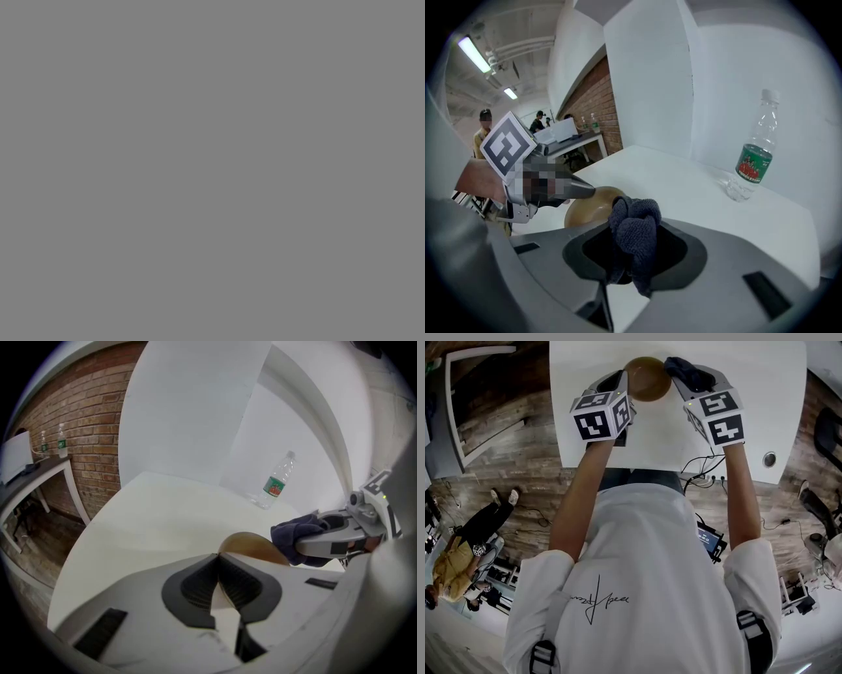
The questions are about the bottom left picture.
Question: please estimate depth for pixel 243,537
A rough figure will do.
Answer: ~15 cm

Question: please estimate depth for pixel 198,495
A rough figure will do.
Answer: ~29 cm

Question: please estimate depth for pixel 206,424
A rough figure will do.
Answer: ~25 cm

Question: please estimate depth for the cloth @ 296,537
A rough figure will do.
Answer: ~10 cm

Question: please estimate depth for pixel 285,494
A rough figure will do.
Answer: ~64 cm

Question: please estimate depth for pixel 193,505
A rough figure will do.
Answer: ~24 cm

